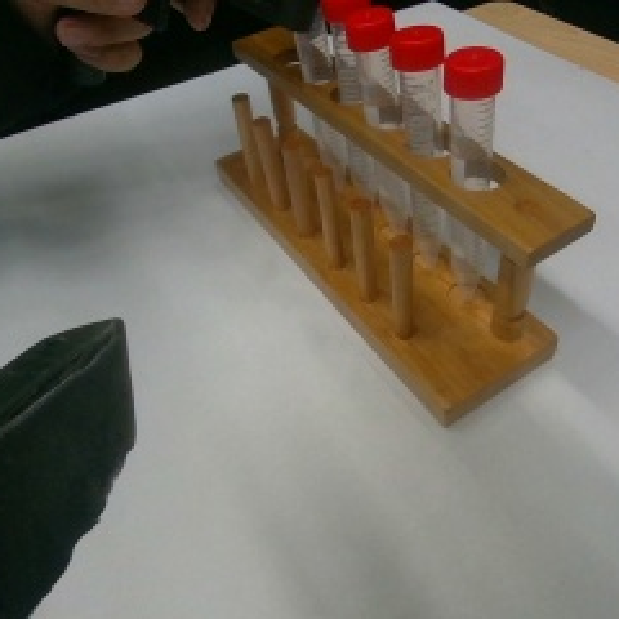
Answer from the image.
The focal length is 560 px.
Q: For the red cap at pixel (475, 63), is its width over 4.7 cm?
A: no
